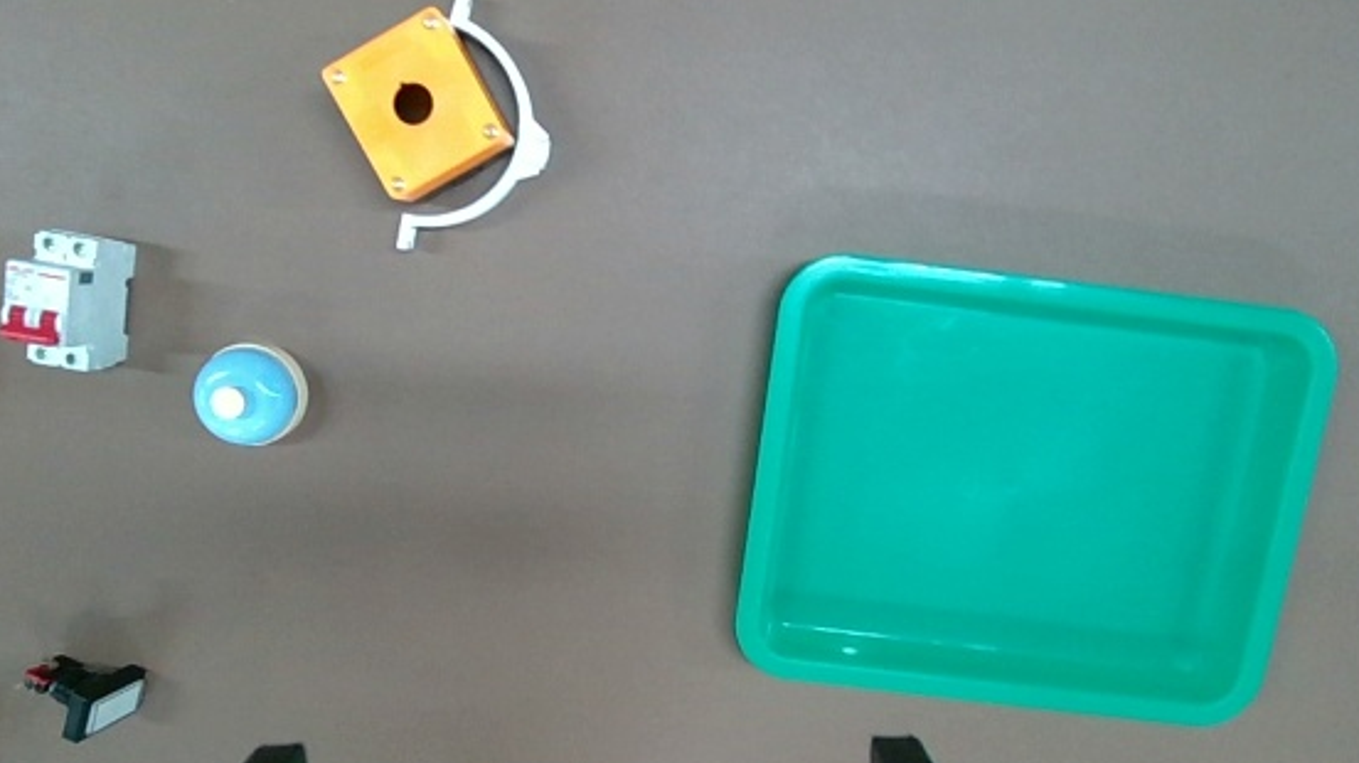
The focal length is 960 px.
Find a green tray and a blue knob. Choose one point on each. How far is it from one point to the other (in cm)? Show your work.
Green tray: at (1032, 486), depth ≈ 59.9 cm
Blue knob: at (249, 387), depth ≈ 56.5 cm
Gap across the image ≈ 48.3 cm
Depth gap = 59.9 - 56.5 = 3.4 cm
Straight-line distance = √(gap across the image² + depth gap²) = √(48.3² + 3.4²) = 48.4 cm
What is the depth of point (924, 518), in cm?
60.5
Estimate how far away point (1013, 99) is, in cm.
56.2
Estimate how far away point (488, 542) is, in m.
0.616
